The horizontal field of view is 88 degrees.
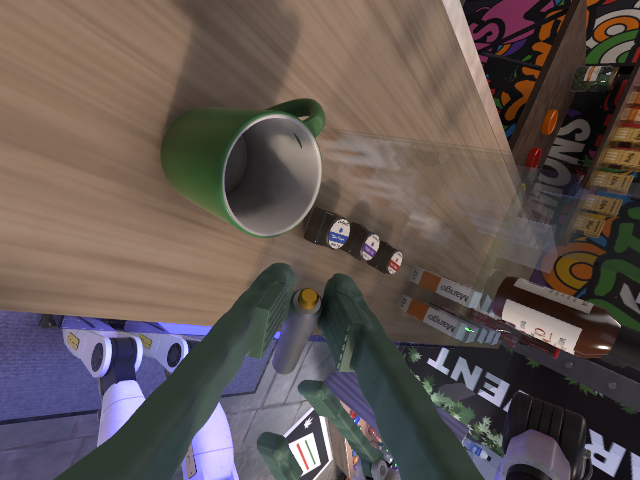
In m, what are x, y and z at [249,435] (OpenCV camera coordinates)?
(-0.457, 1.268, 2.147)

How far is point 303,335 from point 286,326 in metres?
0.010

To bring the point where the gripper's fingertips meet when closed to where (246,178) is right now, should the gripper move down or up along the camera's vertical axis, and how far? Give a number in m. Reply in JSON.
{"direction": "up", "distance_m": 0.083}

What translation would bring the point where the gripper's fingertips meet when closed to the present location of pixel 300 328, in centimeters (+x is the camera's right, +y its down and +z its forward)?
(-0.3, 1.6, -0.4)

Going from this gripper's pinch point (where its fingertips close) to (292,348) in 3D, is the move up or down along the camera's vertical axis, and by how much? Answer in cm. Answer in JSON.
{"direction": "down", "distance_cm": 3.3}

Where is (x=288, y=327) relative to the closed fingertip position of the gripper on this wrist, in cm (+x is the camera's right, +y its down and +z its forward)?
(-1.0, 1.7, 0.2)

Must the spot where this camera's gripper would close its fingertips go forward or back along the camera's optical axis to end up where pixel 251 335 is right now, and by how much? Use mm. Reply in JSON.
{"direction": "back", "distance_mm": 41}

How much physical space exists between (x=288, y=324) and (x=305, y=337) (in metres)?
0.014

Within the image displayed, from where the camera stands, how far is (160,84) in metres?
0.232

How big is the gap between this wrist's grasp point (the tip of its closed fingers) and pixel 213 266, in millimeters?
163

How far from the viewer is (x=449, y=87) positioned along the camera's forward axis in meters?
0.500

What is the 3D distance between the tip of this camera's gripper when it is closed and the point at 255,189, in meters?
0.133

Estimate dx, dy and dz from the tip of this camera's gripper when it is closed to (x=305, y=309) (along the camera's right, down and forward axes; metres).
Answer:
(0.000, 0.004, -0.011)

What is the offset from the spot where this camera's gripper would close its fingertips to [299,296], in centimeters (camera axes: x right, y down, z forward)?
(-0.3, -0.2, -1.3)

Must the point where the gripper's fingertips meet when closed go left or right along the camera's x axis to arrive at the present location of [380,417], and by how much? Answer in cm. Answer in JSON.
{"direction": "right", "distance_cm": 2.8}

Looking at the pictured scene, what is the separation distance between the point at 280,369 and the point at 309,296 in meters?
0.087

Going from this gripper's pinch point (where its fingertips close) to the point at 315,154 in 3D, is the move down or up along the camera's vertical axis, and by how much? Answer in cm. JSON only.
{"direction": "up", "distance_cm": 8.8}

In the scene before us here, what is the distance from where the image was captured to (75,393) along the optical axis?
1291 mm

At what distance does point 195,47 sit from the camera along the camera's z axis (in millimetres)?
240

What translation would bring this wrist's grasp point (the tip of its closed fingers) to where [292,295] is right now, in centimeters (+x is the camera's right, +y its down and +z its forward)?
(-0.7, -0.2, -0.7)
